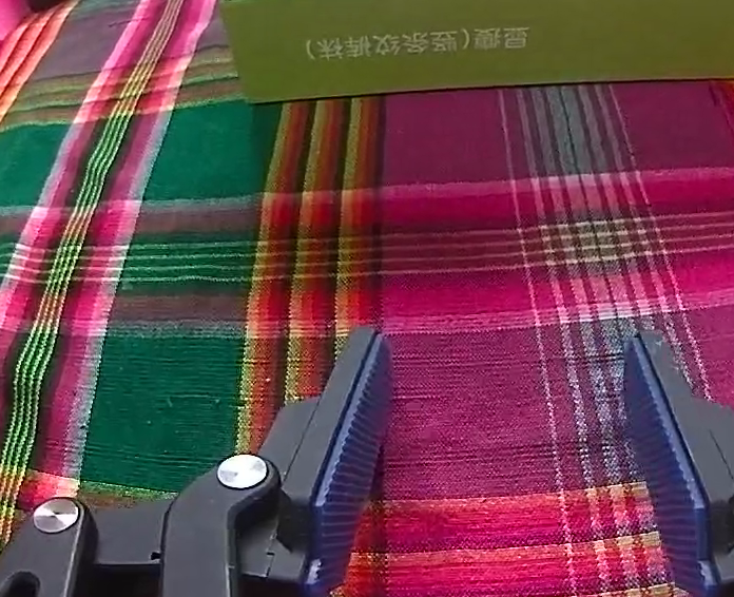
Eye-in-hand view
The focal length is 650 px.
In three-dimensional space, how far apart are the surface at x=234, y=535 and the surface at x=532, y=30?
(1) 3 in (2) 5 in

2

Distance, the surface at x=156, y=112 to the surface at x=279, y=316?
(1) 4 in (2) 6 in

1

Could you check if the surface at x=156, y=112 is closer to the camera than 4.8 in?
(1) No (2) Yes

1

